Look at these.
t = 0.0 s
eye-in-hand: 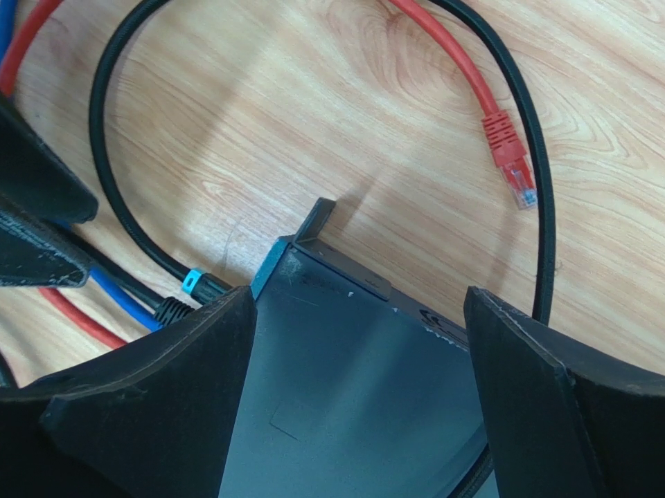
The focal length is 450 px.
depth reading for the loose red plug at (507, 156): 18.4 cm
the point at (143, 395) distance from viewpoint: 7.8 cm
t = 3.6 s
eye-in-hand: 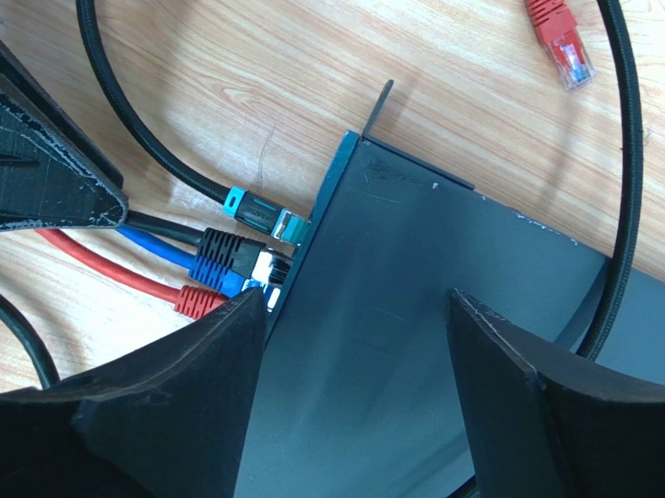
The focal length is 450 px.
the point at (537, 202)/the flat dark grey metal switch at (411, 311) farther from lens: the point at (537, 202)
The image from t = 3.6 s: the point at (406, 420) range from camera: 15.7 cm
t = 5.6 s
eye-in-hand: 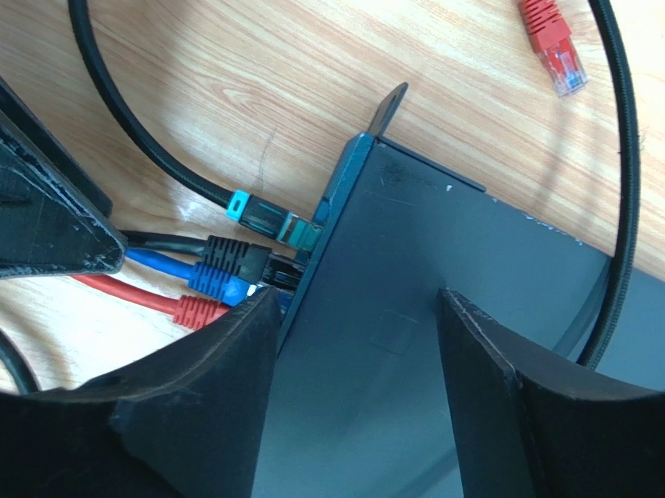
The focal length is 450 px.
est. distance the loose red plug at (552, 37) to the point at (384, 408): 15.9 cm
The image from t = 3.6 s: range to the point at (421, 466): 16.0 cm
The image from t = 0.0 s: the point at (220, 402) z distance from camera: 11.8 cm
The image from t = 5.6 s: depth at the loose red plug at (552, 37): 17.3 cm
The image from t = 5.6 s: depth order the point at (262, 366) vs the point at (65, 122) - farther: the point at (65, 122)
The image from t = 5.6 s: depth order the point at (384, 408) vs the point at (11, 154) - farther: the point at (384, 408)
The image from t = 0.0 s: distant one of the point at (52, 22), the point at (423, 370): the point at (52, 22)
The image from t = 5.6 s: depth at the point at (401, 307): 14.9 cm
